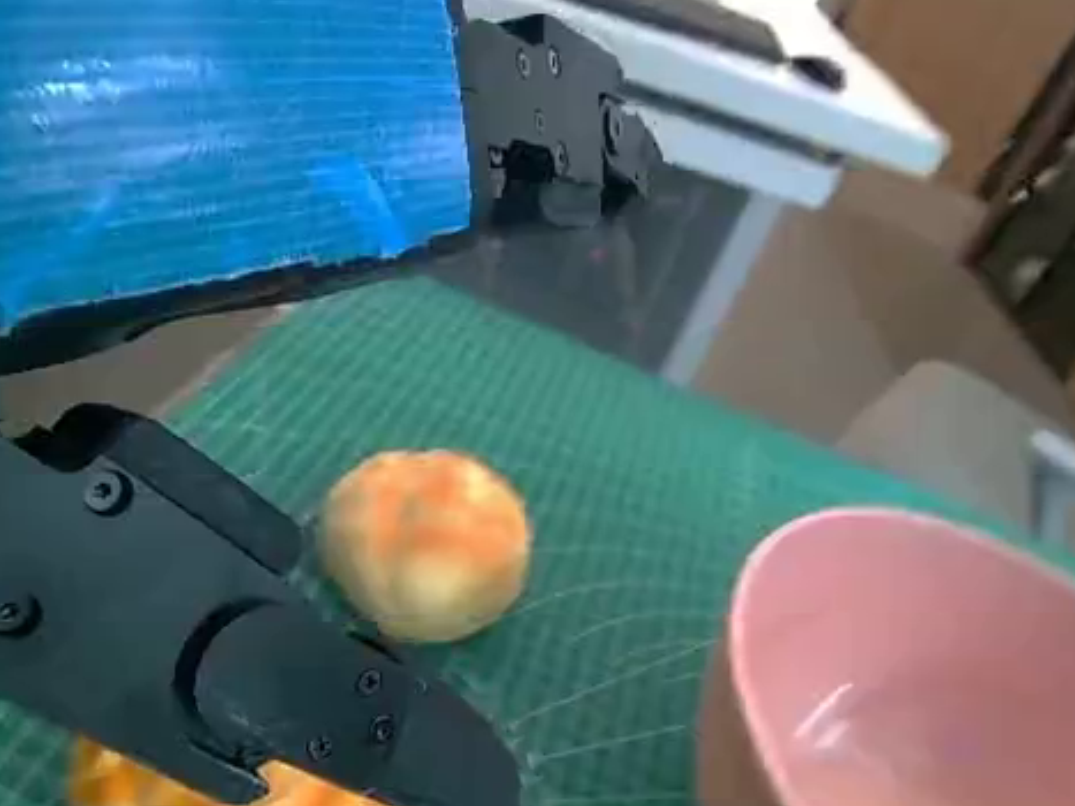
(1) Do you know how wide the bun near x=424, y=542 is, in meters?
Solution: 0.077 meters, roughly.
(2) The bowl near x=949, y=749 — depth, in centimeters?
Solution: The camera is 33.4 centimeters from the bowl near x=949, y=749.
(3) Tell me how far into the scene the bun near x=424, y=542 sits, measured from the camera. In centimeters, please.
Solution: Somewhere near 31.2 centimeters.
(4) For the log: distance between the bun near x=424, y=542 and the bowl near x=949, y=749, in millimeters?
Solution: Best guess: 212 millimeters.
